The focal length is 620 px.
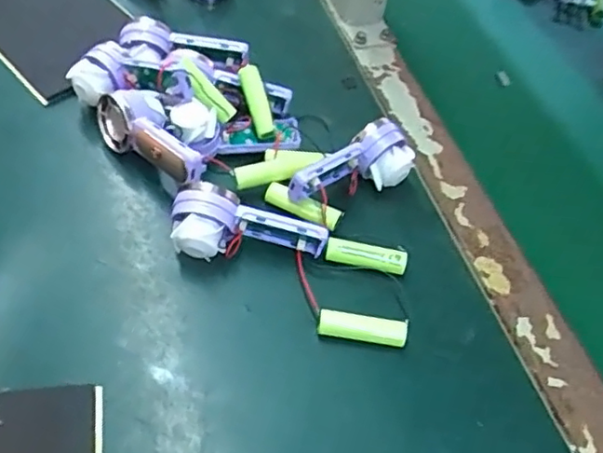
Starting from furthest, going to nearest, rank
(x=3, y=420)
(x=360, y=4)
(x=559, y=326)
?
(x=360, y=4)
(x=559, y=326)
(x=3, y=420)

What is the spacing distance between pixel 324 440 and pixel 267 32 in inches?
14.41

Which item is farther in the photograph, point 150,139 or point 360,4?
point 360,4

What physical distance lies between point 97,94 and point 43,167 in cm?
6.3

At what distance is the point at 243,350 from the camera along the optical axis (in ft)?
1.140

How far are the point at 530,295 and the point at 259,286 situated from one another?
171mm

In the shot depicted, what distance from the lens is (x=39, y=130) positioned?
17.56 inches

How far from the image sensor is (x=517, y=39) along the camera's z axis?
0.635 meters

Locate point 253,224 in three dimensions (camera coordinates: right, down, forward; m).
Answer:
(-0.029, -0.001, 0.381)

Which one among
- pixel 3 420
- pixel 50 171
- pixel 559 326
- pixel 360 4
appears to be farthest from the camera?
pixel 360 4

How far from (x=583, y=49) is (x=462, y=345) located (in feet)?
1.287

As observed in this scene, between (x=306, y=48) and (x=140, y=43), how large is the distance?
0.148m

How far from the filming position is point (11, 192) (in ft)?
1.337

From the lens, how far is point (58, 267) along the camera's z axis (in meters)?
0.370

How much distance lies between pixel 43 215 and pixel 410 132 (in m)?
0.269

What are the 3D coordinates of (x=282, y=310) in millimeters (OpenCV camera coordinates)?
(-11, 49, 363)

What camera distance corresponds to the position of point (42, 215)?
396 mm

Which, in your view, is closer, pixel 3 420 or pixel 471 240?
pixel 3 420

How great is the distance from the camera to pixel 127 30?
460 mm

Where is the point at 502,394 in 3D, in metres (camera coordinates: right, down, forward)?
(0.111, 0.093, 0.346)

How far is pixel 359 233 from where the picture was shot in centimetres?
40.1

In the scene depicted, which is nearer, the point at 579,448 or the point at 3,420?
the point at 3,420

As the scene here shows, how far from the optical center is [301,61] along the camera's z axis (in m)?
0.525
